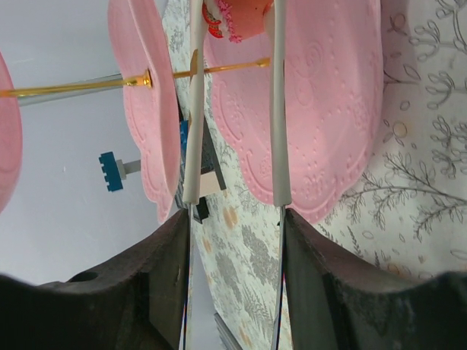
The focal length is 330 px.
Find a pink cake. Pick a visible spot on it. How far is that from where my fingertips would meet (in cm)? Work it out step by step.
Where the fingertips would meet: pixel (237, 212), depth: about 14.9 cm
Pink cake: pixel (236, 6), depth: about 15.0 cm
Ahead = object depth - fingertip depth = 15.0 - 14.9 = 0.1 cm
Right of the fingertips: about 0.0 cm
Down from the fingertips: about -9.4 cm
Distance = sqrt(ahead^2 + right^2 + down^2) = sqrt(0.1^2 + 0.0^2 + (-9.4)^2) = 9.4 cm
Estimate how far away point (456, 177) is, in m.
0.154
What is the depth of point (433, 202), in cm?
16.9
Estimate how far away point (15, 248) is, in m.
0.814
